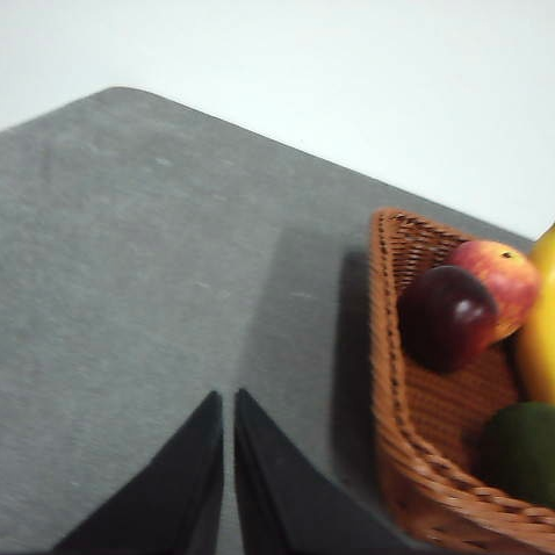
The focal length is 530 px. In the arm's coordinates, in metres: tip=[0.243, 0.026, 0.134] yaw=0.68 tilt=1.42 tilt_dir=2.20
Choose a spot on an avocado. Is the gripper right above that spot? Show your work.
Avocado: pixel (540, 459)
Where the gripper would land: below the picture
Gap right in the picture ~ 0.169 m
Gap up in the picture ~ 0.080 m
Picture right, in the arm's axes = (cos(yaw), sin(yaw)) = (cos(0.68), sin(0.68)) = (0.778, 0.629)
Picture up, in the arm's axes = (-sin(yaw), cos(yaw)) = (-0.629, 0.778)
Move = gap right * picture right + gap up * picture up = 0.169 * (0.778, 0.629) + 0.080 * (-0.629, 0.778) = (0.081, 0.169) m
Goal = tip + move = (0.243, 0.026) + (0.081, 0.169) = (0.324, 0.195) m
Length of the move = sqrt(0.081**2 + 0.169**2) = 0.187 m
Lined up (within 0.02 m)? 0.187 >= 0.02, so no
